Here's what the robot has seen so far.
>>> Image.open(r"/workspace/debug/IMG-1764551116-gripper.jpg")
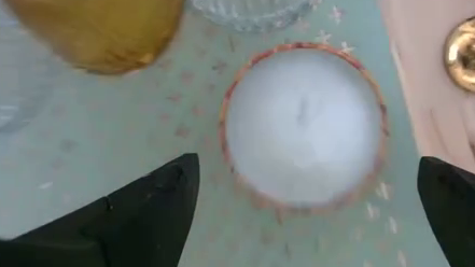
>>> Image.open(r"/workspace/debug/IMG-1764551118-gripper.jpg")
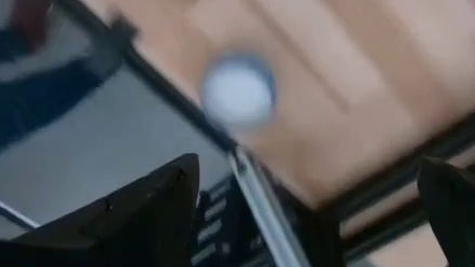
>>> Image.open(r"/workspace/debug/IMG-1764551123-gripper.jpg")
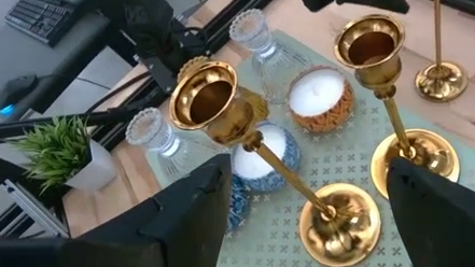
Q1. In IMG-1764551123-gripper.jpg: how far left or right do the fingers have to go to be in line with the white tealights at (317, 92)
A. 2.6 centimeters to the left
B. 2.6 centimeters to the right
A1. B

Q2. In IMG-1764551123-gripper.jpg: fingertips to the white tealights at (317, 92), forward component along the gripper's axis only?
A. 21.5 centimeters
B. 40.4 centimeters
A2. A

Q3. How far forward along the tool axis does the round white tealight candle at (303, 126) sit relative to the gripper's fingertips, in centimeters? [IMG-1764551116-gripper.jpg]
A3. 1.7 centimeters

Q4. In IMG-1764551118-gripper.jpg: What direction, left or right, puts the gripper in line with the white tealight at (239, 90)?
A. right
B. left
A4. B

